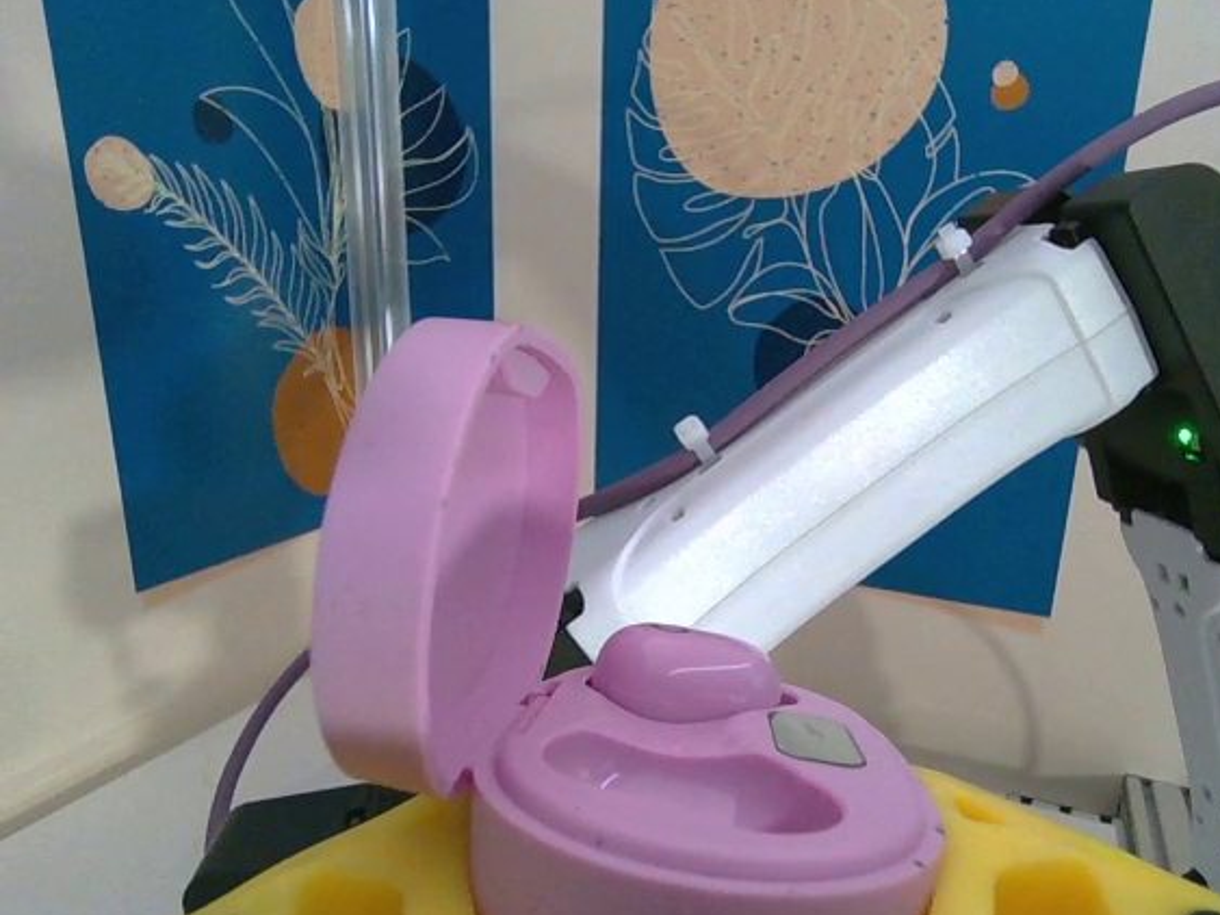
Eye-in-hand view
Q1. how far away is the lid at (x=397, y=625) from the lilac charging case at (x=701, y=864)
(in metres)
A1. approx. 0.025 m

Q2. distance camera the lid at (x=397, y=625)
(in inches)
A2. approx. 2.2 in

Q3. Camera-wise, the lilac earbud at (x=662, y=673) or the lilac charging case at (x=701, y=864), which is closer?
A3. the lilac charging case

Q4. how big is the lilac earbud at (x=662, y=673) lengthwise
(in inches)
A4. approx. 0.7 in

